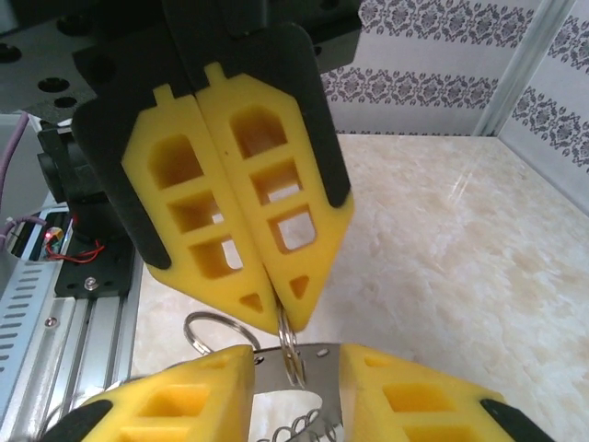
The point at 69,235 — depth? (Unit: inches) 16.8 in
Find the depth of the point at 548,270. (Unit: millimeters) 495 mm
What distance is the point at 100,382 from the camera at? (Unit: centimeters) 31.2 cm
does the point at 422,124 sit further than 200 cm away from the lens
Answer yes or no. no
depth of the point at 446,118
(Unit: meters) 0.817 m
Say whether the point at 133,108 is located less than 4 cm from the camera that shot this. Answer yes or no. no
